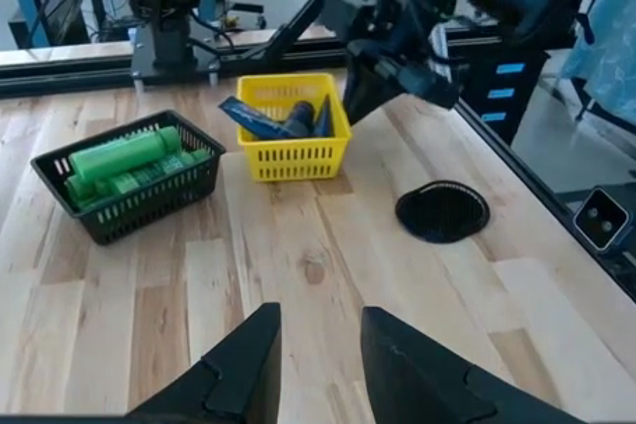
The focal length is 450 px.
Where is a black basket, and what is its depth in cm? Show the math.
Location: (135, 208)
Edge pixels: (63, 205), (206, 135)
Apparent span = sqrt((206 - 63)**2 + (205 - 135)**2) = 159 px
Real span ~ 15.2 cm
Depth = focal length * real span / apparent span = 450 * 15.2 / 159 = 43.0 cm
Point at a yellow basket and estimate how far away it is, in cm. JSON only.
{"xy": [290, 159], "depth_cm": 46.0}
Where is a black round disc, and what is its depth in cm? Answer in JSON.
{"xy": [442, 211], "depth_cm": 44.2}
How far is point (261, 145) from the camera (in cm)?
44.3
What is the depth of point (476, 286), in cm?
38.0
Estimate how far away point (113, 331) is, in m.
0.354
